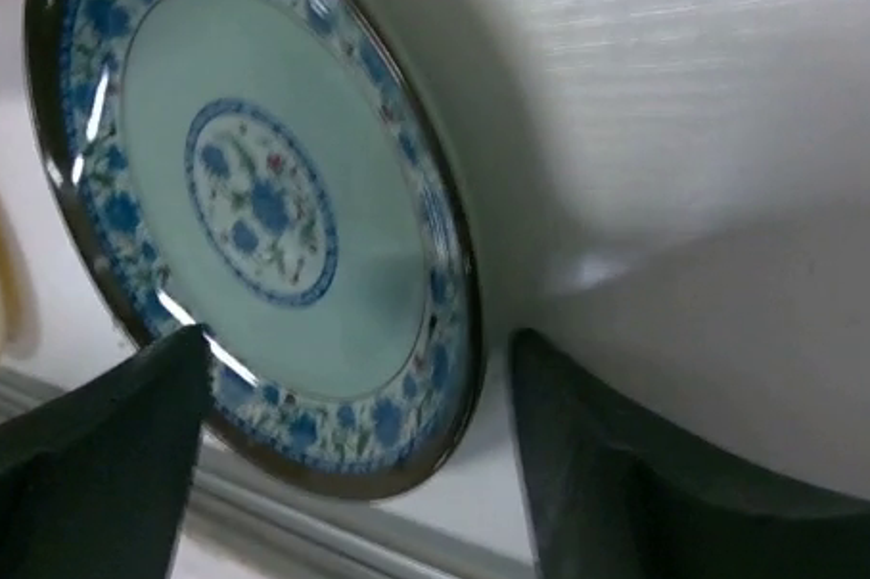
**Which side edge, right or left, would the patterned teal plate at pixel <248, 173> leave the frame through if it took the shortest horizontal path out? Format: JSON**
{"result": "left"}

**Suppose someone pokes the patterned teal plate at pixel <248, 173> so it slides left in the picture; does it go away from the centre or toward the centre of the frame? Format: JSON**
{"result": "away from the centre"}

